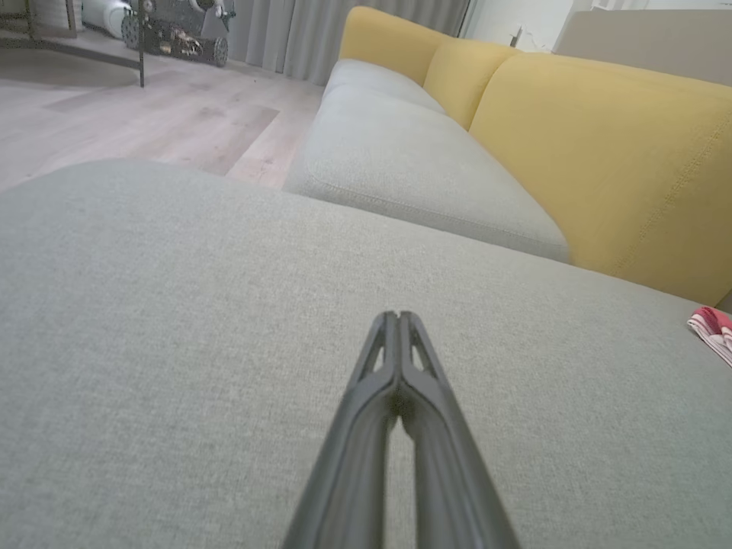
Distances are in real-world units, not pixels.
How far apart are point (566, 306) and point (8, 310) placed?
44.1 centimetres

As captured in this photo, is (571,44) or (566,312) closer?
(566,312)

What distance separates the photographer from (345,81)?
1.668m

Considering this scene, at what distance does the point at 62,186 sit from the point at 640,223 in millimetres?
818

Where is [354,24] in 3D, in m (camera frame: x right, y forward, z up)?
(-0.072, 2.569, 1.693)

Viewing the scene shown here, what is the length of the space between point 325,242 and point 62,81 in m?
2.060

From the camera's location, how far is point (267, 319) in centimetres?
25.6

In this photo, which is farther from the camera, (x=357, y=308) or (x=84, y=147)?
(x=84, y=147)

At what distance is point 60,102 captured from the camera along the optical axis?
1.501 metres

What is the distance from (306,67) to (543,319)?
367.8 cm

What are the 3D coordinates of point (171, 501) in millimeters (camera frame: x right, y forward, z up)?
(-85, 162, -99)

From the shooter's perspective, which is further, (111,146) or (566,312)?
(111,146)

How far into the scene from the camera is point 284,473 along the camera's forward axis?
0.180 m

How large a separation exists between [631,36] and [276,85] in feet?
7.983

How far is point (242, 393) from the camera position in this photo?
20.8 cm

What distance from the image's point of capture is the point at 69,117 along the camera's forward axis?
4.614ft

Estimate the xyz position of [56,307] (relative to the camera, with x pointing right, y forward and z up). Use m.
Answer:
(-0.184, 0.230, -0.020)

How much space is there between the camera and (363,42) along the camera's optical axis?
8.526 feet

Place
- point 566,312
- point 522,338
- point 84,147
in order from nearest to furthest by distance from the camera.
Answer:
1. point 522,338
2. point 566,312
3. point 84,147

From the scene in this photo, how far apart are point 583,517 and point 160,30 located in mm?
3422

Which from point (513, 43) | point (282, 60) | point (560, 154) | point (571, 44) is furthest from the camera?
point (282, 60)

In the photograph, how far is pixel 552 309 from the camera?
1.172ft

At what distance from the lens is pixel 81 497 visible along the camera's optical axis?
15.6 cm
